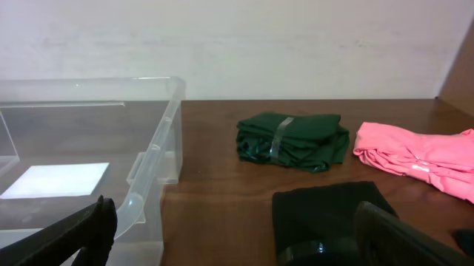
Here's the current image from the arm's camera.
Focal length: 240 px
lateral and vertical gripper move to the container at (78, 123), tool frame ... 0.246 m left; 0.070 m down.
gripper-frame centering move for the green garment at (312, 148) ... 0.116 m right; 0.104 m down.
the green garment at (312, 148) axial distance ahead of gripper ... 0.252 m.
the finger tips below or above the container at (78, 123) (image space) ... Below.
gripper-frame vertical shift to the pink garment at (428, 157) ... 0.106 m down.
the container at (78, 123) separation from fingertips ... 0.372 m.
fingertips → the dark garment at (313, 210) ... 0.185 m.
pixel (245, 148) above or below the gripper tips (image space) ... Above.
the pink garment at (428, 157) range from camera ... 0.345 m.
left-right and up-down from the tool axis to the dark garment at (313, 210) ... 0.083 m right; 0.110 m down.
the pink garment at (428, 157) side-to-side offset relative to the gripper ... 0.280 m right.
